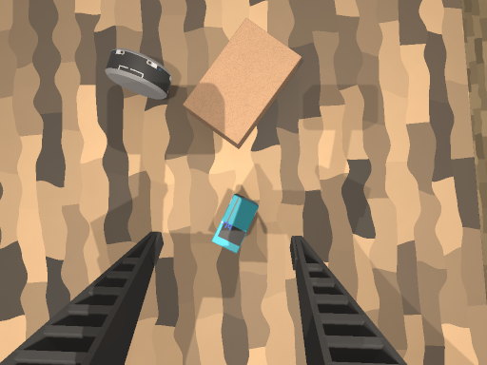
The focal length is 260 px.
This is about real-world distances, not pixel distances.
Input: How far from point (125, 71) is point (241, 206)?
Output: 226 mm
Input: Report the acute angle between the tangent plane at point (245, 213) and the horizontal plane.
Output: 0 degrees
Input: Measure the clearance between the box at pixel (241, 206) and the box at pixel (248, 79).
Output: 69 mm
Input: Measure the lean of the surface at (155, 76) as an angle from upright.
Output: 37 degrees
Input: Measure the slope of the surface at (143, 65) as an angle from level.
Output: 27 degrees
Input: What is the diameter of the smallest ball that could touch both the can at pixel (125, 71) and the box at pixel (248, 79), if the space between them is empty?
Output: 32 mm
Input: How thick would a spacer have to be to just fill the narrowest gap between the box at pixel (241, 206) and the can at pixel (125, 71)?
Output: 175 mm
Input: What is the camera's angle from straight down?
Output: 2 degrees
